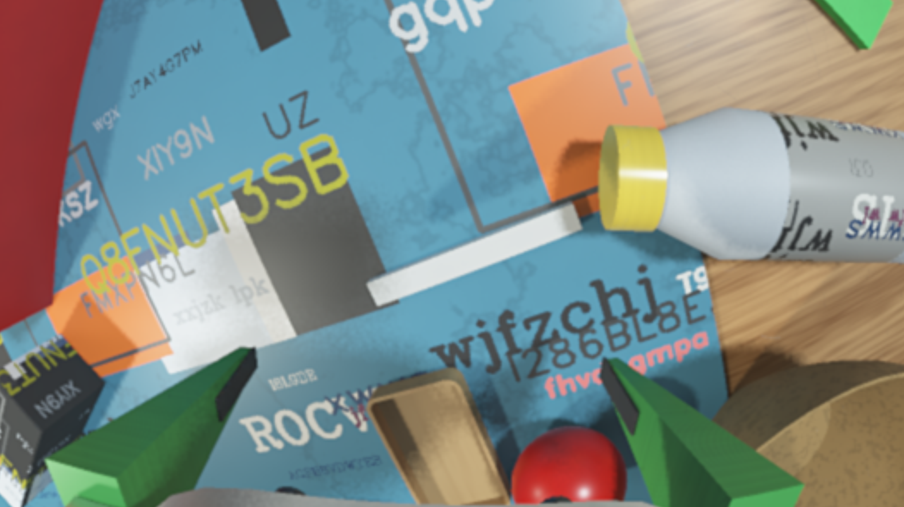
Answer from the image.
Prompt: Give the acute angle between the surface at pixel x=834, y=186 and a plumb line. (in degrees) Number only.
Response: 79

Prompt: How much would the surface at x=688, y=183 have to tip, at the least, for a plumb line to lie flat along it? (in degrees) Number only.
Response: 67

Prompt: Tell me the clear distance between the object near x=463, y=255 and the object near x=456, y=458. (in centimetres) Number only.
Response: 3.3

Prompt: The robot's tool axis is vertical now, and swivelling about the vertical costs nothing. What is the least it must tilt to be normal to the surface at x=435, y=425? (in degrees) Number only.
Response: 0

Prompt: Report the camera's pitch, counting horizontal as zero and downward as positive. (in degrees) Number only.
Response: 73

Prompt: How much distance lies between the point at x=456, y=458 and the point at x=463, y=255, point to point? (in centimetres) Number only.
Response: 8.7

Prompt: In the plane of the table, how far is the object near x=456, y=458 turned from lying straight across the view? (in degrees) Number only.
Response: 69

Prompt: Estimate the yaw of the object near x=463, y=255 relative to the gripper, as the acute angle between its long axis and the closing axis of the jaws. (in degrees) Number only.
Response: 25

